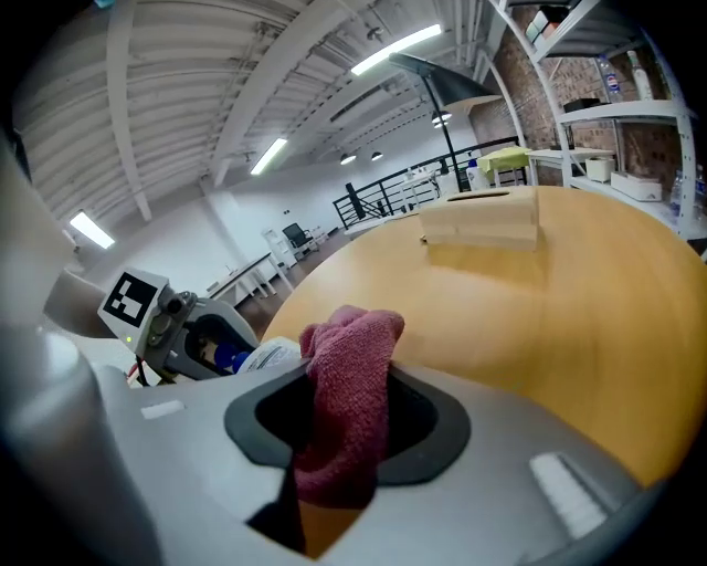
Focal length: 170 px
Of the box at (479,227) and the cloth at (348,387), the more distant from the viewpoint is the box.
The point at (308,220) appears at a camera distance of 4.44 metres.
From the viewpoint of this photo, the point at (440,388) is 0.06 metres away.
